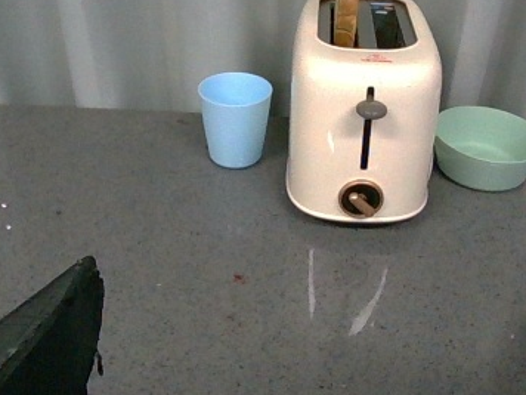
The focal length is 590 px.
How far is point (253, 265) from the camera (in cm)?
51.4
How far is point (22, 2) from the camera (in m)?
0.71
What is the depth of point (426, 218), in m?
0.58
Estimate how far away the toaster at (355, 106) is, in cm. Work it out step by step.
Actual size ≈ 12.7 cm
Endpoints: (290, 103), (437, 112)
Apparent size = √((437 − 290)² + (112 − 103)²) = 147 px
Distance from the camera = focal length × actual size / apparent size = 590 × 12.7 / 147 = 51.0 cm
